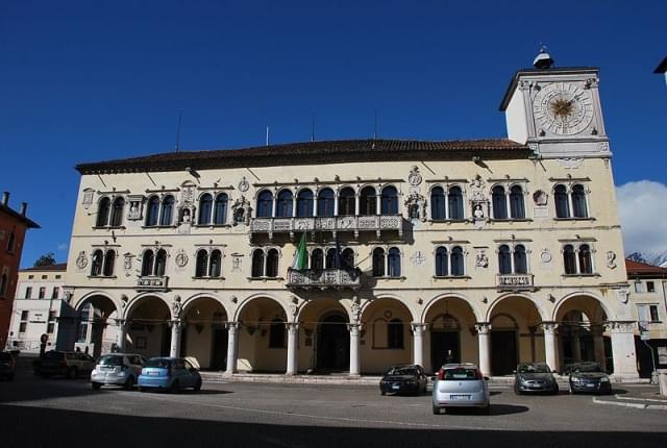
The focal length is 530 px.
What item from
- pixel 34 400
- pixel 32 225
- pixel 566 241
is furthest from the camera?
pixel 32 225

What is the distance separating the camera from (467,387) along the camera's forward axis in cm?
1486

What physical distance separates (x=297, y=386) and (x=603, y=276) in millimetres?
17748

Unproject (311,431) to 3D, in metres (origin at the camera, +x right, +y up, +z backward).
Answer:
(-0.47, -4.37, -11.09)

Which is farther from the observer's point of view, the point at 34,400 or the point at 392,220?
the point at 392,220

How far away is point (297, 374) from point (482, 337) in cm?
1072

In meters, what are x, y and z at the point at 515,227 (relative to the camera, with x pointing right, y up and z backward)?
(10.51, -0.21, -30.50)

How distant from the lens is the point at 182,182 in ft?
112

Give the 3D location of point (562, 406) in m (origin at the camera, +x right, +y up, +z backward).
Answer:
(7.36, -5.88, -16.97)

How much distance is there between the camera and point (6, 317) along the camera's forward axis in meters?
38.8

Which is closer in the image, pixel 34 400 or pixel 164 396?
pixel 34 400

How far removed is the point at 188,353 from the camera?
1361 inches

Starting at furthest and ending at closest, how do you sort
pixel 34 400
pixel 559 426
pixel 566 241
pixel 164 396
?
1. pixel 566 241
2. pixel 164 396
3. pixel 34 400
4. pixel 559 426

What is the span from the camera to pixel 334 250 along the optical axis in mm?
31609

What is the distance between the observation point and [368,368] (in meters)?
32.2

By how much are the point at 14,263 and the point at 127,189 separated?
1286 centimetres

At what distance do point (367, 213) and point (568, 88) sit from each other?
14.8m

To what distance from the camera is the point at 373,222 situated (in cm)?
3080

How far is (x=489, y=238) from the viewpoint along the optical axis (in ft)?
100

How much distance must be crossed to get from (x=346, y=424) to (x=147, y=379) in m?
10.8

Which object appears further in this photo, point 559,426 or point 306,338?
point 306,338

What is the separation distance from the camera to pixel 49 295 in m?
65.0

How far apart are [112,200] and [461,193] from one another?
73.6 ft
